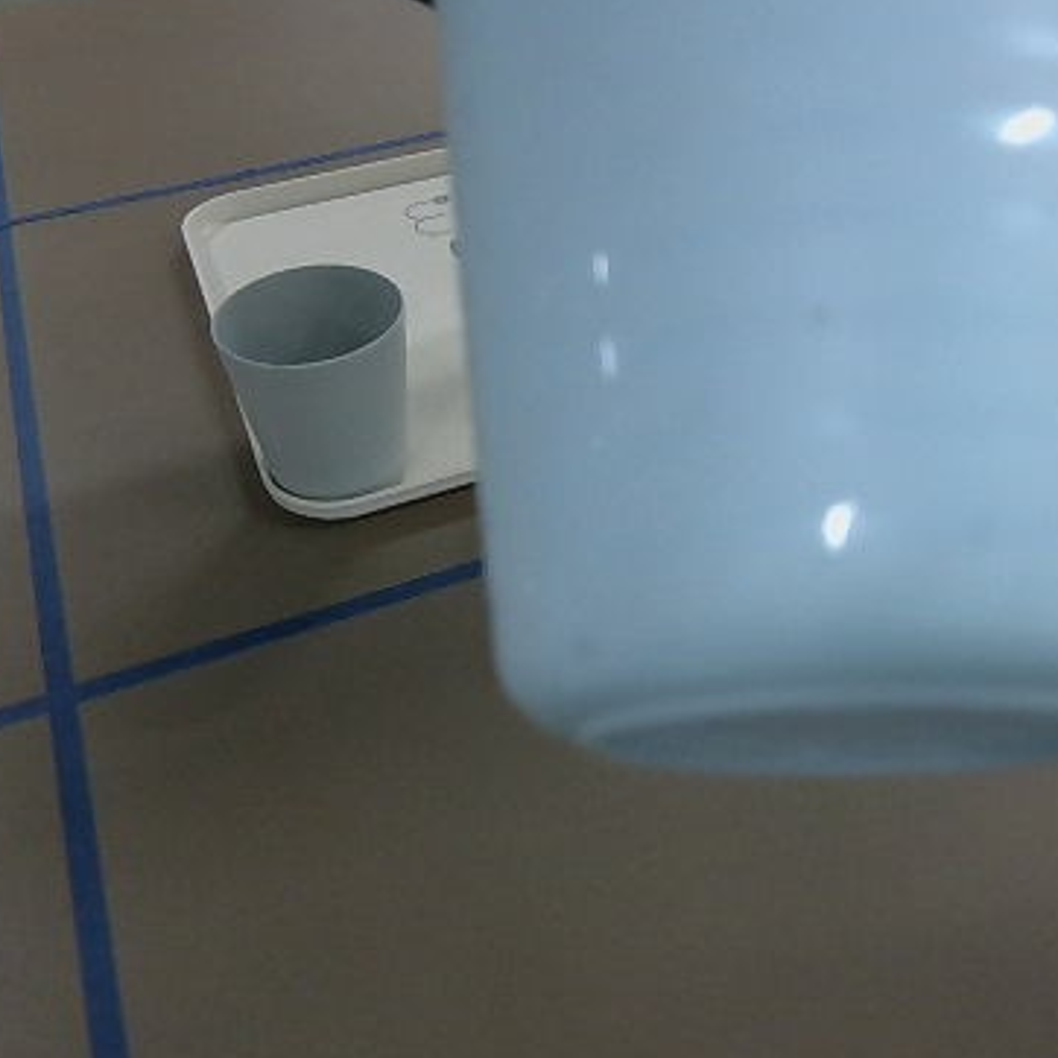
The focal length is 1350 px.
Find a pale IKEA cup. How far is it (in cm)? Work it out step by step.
Location: (337, 436)
Edge pixels: (308, 267), (308, 495)
Size in pixels = 495 - 267 = 228 px
True size ~ 9.7 cm
Distance = focal length * true size / size in pixels = 1350 * 9.7 / 228 = 57.4 cm
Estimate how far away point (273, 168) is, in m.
0.846
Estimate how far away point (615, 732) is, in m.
0.118
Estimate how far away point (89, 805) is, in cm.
46.0
